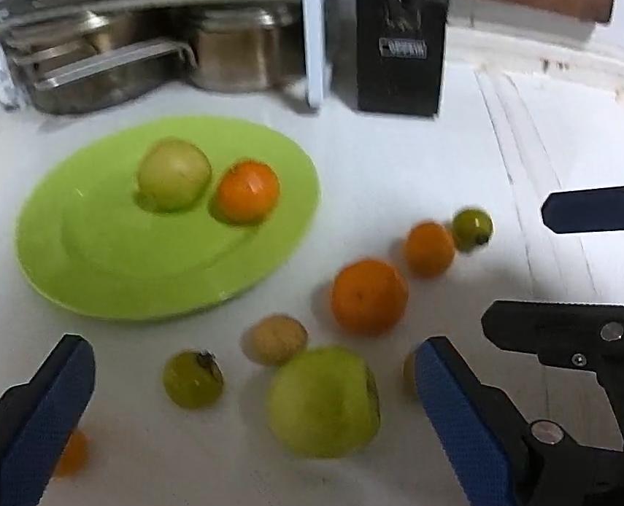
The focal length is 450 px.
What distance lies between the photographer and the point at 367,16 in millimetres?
360

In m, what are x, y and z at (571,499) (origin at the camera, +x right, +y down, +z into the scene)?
(0.045, 0.042, 0.058)

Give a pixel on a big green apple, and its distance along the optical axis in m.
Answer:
(322, 402), 0.167 m

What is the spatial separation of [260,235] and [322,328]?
0.072 metres

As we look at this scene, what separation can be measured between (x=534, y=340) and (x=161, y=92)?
0.464 m

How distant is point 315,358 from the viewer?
0.180 m

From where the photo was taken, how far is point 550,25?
0.476 metres

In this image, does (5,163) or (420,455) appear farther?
(5,163)

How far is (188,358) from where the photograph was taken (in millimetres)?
201

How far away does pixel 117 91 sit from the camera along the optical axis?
1.401 ft

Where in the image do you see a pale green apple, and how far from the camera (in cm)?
(174, 174), 28.1 cm

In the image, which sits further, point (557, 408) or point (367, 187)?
point (367, 187)

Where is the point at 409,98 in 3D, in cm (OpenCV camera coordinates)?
(9.4, -14.3, 39.9)

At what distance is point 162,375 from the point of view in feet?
0.655

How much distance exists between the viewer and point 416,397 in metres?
0.213

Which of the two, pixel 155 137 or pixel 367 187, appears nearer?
pixel 367 187

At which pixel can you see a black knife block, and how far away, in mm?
(401, 14), 352 mm

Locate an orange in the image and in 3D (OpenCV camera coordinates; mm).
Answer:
(247, 190), at (-40, -39, 276)

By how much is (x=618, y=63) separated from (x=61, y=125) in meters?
0.714

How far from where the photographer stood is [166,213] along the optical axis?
30.4cm

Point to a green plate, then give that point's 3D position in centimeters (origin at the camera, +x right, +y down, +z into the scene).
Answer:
(85, 263), at (-14.6, 0.9, 26.4)

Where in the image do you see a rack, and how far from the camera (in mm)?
(162, 0), 341 mm

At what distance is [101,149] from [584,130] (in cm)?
48.6
